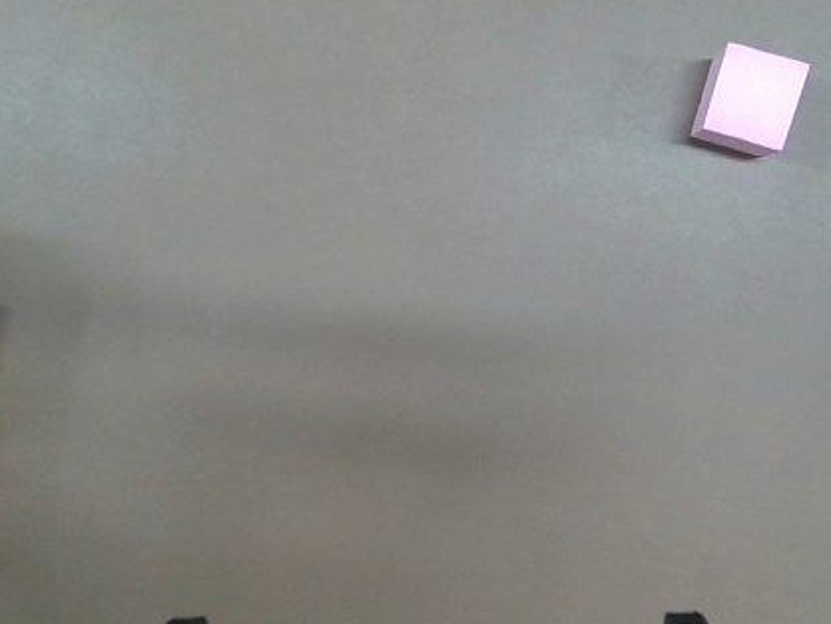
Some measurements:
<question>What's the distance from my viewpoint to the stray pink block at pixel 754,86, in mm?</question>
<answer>That's 544 millimetres.</answer>
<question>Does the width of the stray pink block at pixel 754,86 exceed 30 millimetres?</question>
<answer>yes</answer>
